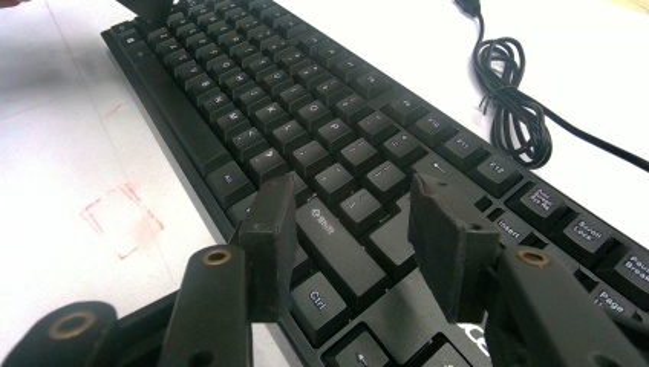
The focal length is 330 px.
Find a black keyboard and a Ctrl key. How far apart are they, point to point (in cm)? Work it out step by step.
Black keyboard: at (271, 104), depth ≈ 18.5 cm
Ctrl key: at (319, 308), depth ≈ 11.9 cm
Difference across the image ≈ 9.2 cm
Depth difference = 18.5 − 11.9 = 6.6 cm
Total distance = √(difference across the image² + depth difference²) = √(9.2² + 6.6²) = 11.3 cm
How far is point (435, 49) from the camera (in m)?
0.248
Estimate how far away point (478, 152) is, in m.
0.156
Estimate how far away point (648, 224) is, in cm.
15.5
